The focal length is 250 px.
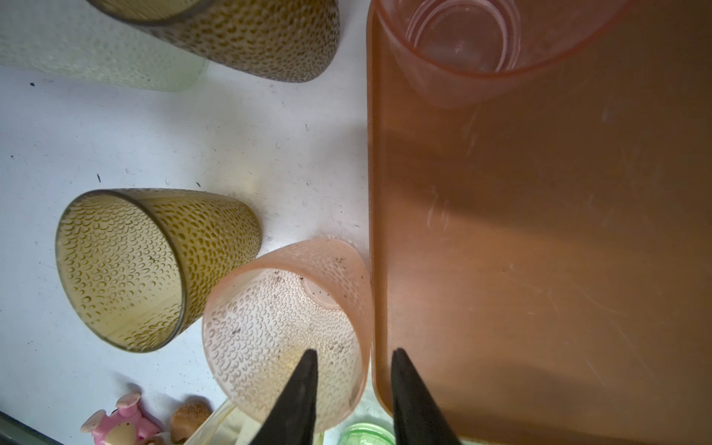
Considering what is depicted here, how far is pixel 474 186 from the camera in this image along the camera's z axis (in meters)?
0.145

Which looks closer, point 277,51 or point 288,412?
point 288,412

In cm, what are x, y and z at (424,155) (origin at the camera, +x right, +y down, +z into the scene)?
(4.1, -3.5, 14.7)

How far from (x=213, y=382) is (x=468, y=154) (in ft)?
0.878

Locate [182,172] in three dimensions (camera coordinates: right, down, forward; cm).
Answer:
(-12.9, -3.3, 18.7)

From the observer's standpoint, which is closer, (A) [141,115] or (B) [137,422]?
(A) [141,115]

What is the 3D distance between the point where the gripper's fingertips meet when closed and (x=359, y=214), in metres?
0.088

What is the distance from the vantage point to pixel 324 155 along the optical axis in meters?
0.162

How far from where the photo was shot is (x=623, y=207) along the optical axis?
131 mm

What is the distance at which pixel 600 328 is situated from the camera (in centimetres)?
14.5

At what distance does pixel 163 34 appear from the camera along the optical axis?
0.074 metres

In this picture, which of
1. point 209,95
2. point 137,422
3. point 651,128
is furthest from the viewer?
point 137,422

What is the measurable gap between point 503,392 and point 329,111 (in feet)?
0.672

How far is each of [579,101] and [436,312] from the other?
134 mm

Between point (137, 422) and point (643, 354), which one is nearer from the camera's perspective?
point (643, 354)

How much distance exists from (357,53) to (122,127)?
0.608 feet

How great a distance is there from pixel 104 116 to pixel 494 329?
31.5cm

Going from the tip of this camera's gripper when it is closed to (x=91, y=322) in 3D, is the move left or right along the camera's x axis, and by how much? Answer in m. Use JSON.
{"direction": "left", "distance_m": 0.129}

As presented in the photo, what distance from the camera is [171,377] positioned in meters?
0.230

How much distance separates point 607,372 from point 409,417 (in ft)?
0.535

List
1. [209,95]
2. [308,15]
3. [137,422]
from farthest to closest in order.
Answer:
[137,422], [209,95], [308,15]

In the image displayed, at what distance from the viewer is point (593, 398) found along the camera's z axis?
0.502 ft

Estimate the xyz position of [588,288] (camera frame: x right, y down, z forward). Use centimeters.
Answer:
(13.3, 3.7, 14.2)

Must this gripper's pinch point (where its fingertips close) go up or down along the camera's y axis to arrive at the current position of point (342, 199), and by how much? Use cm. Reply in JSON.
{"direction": "up", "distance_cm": 6.2}

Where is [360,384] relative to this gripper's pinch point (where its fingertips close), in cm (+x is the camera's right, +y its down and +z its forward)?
(0.3, 1.0, 0.3)

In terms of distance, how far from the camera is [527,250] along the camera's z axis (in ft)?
0.475

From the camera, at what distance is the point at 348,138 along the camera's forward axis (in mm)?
157
